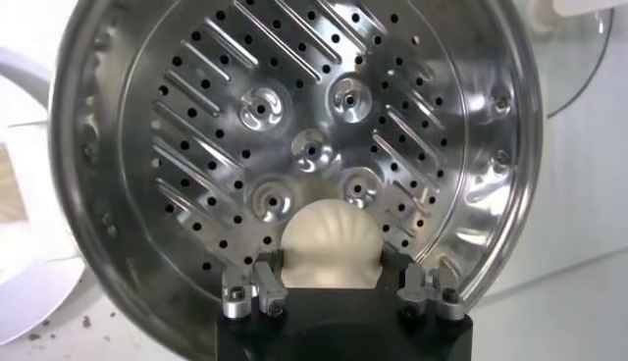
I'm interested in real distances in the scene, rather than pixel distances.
The segment joining point (536, 23) and point (571, 248) has a length of 36.7 cm.
Point (571, 248) has a depth from the camera of 53.1 cm.
In this image, the depth of point (474, 211) is roughly 26.7 cm.
Of point (536, 23) and point (495, 68), the more remote from the camera is point (536, 23).
Of point (278, 199) and point (107, 339), the one sitting further away is point (107, 339).
The distance between the lens and point (469, 180) is 28.1 cm.
